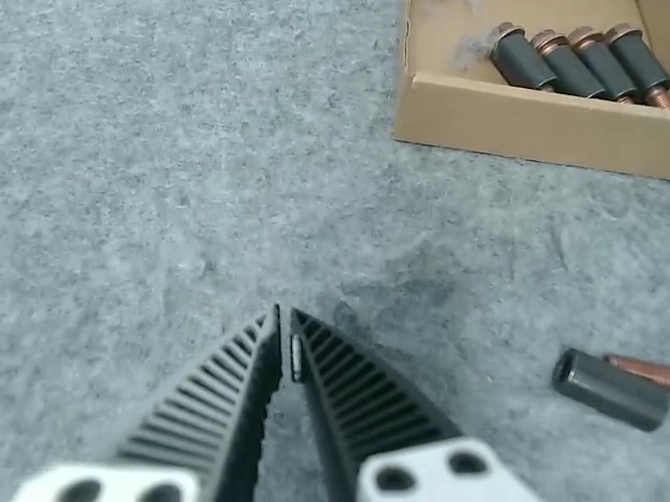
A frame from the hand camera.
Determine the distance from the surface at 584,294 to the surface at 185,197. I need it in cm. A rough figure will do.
Approx. 17cm

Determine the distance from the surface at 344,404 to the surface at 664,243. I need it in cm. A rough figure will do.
Approx. 18cm

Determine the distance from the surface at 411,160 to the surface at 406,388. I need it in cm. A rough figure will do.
Approx. 14cm

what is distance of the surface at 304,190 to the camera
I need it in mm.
Approx. 208mm

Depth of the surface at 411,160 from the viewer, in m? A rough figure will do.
Approx. 0.22m

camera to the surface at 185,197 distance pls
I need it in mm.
Approx. 204mm

